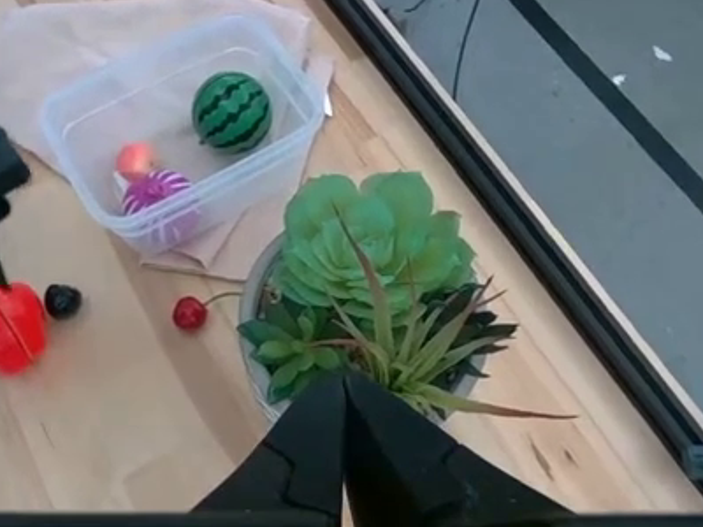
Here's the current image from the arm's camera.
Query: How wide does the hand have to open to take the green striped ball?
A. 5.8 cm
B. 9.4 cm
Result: A
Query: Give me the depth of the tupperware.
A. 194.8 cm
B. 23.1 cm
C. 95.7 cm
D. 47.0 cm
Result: D
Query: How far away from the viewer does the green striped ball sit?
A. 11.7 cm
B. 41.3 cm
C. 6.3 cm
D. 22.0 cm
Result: B
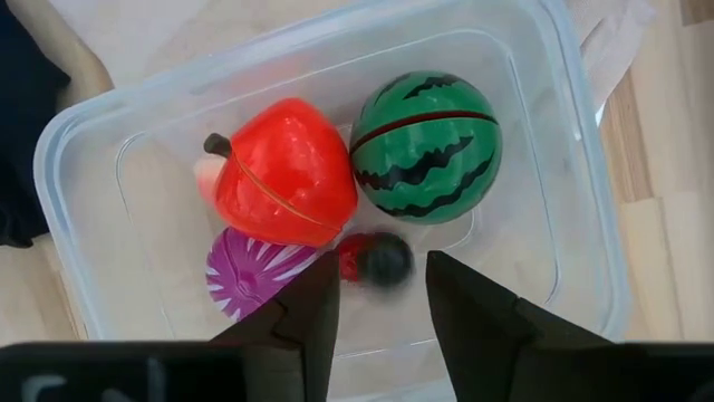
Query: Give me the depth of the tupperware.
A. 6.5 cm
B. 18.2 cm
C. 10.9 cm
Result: B
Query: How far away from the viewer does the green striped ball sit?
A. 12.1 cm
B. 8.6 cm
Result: A
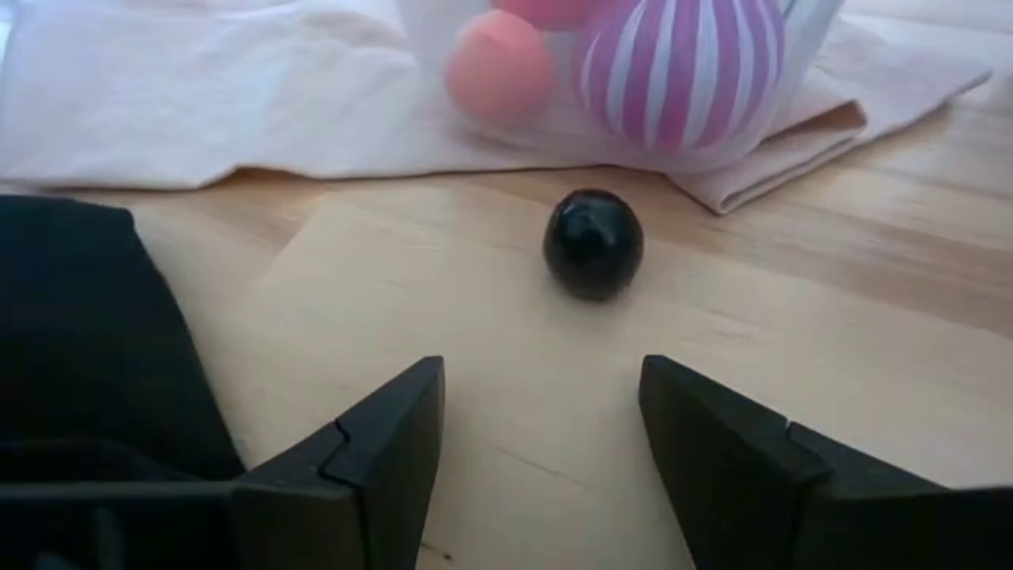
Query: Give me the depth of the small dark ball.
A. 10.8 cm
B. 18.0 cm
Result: A
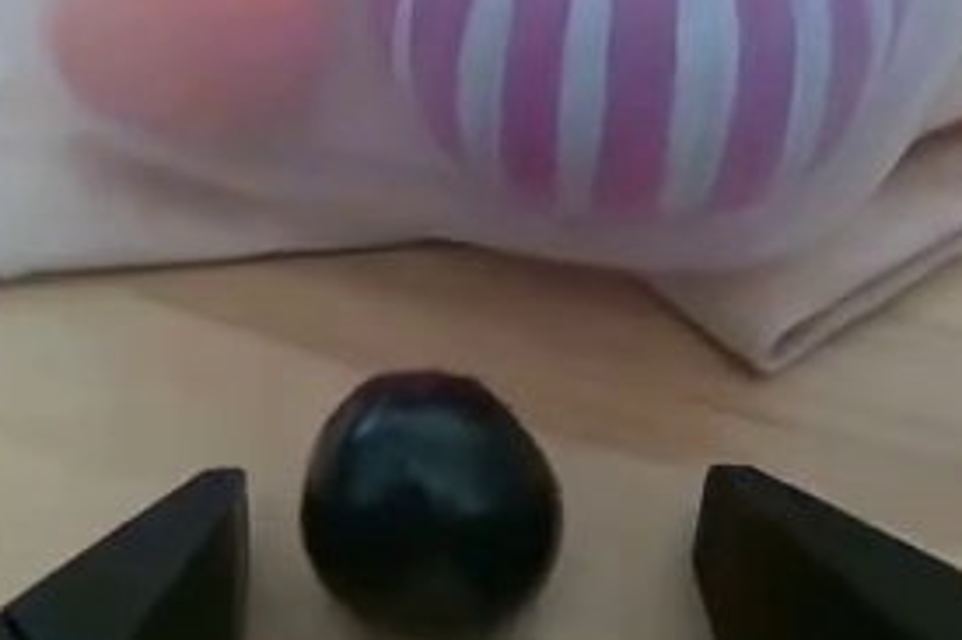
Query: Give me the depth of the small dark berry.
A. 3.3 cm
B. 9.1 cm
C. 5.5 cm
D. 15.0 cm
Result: B
